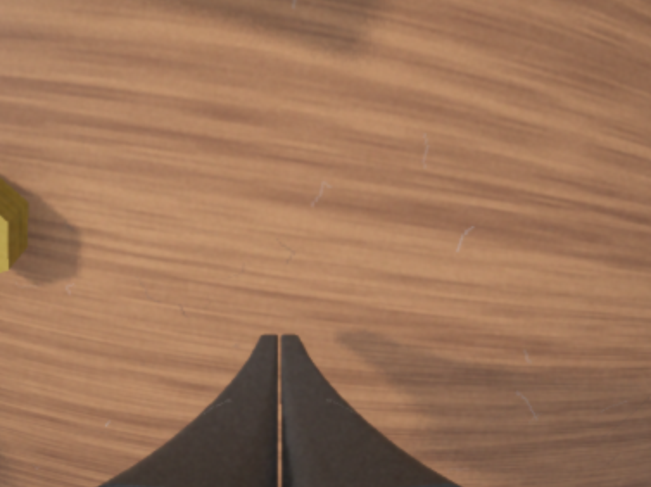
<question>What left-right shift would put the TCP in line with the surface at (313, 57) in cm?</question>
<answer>0.8cm right</answer>
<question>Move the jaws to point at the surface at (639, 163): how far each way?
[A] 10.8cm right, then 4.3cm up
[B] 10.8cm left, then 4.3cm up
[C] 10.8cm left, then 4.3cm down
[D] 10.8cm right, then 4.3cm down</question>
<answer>[A] 10.8cm right, then 4.3cm up</answer>
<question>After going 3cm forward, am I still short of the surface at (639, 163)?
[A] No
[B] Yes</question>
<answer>[A] No</answer>
